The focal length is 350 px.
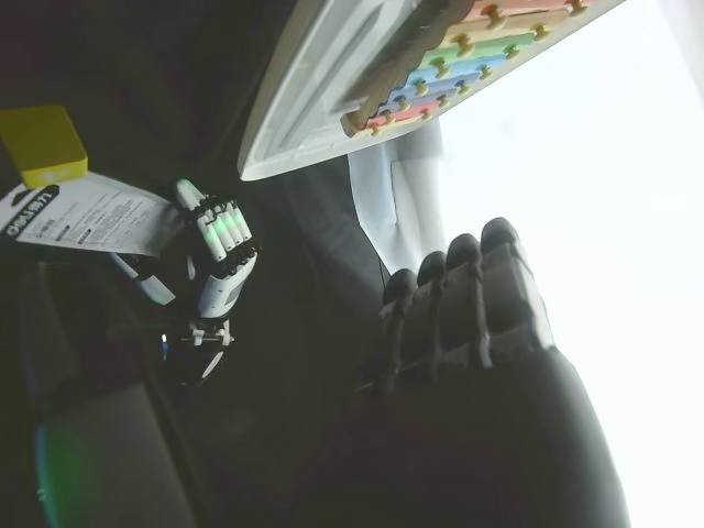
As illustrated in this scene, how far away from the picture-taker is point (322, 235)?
30.82 inches

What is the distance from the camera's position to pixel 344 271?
30.67 inches

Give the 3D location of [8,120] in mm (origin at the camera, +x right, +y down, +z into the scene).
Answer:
(-165, -66, 145)

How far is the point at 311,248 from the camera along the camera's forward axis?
2.561 feet

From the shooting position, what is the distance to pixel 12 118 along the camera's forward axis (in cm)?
14.7

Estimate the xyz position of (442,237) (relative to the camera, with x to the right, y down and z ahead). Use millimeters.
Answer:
(108, -50, 558)

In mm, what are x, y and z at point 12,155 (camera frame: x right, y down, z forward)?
(-162, -50, 145)

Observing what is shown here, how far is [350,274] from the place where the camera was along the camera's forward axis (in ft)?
2.551

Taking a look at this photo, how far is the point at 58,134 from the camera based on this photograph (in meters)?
0.157

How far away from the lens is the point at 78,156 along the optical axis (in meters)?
0.162

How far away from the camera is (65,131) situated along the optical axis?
15.9cm

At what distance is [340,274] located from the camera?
30.64 inches
